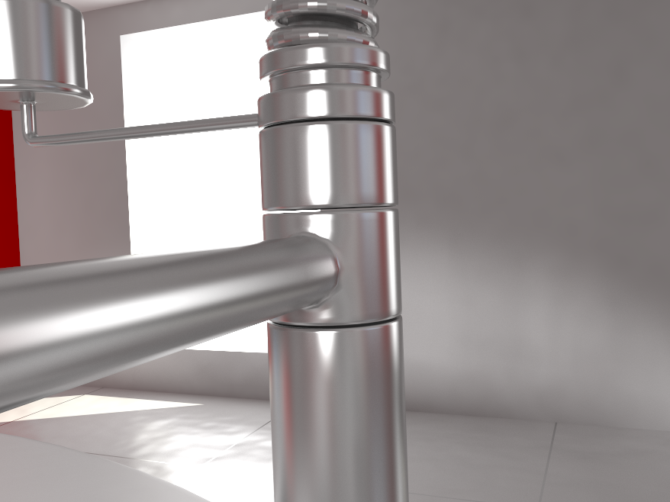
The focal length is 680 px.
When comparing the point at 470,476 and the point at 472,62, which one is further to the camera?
the point at 472,62

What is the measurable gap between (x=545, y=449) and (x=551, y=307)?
2.46 ft

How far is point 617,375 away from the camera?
350 centimetres

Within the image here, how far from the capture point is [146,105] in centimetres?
473

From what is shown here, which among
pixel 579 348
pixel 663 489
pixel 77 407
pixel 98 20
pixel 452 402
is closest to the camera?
pixel 663 489

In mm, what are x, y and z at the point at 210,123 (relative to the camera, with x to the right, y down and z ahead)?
(-40, -41, 215)

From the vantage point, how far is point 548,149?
355cm

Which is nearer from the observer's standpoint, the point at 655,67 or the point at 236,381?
the point at 655,67

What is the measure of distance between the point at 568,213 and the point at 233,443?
6.87 ft

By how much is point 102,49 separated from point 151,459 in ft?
9.13

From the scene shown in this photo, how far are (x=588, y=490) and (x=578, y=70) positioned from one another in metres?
2.03

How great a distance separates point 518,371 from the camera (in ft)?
12.1

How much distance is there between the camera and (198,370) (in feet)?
14.5

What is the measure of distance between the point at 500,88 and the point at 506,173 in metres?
0.45

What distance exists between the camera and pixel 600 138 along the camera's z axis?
3452 mm

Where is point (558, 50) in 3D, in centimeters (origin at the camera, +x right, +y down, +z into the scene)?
(115, -103, 350)

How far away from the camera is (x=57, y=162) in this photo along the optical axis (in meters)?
4.74

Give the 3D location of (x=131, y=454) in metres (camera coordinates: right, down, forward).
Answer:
(-1.01, 1.01, 3.34)

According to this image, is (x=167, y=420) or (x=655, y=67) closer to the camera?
(x=655, y=67)

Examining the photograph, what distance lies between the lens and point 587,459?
10.1ft

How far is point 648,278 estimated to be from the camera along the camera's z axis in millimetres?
3416

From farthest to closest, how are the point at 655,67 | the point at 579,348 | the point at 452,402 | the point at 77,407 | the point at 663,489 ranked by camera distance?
the point at 77,407 > the point at 452,402 > the point at 579,348 > the point at 655,67 > the point at 663,489

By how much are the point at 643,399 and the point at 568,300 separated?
0.61 metres
